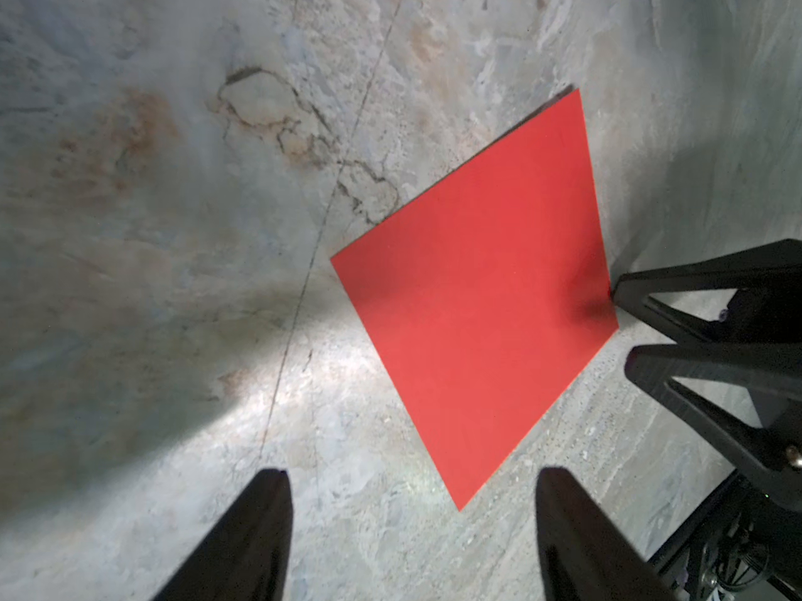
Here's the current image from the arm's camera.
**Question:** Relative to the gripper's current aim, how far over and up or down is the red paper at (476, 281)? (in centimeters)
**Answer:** right 2.4 centimetres; up 0.7 centimetres

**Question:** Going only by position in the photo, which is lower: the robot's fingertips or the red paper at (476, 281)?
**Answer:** the robot's fingertips

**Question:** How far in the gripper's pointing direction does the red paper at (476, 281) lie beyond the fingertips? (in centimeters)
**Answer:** 7.5 centimetres

